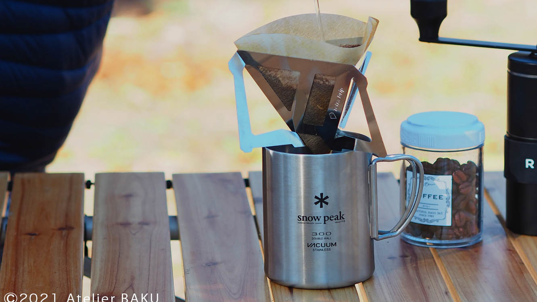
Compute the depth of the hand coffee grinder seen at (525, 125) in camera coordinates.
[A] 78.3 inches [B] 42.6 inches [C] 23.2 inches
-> B
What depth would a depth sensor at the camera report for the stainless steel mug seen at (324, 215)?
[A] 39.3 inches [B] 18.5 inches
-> A
